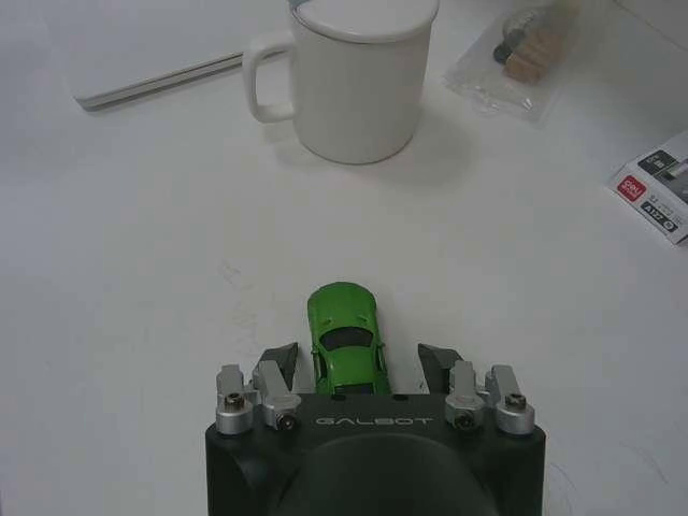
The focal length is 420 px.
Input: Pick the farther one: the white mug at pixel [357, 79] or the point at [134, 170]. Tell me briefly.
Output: The point at [134, 170], I'd say.
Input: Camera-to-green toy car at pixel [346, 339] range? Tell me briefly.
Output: Approximately 21.1 cm.
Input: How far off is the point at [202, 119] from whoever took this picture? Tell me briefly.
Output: Maybe 31.2 cm.
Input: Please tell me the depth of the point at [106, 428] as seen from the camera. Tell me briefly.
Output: Looks like 20.7 cm.
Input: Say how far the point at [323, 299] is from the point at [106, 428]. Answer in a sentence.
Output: It comes to 12.5 cm.
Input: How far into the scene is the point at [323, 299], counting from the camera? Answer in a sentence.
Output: That's 22.7 cm.
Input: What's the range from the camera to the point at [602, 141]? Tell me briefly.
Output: Estimated at 31.4 cm.
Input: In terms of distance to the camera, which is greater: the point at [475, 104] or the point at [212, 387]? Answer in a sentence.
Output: The point at [475, 104] is the farther one.
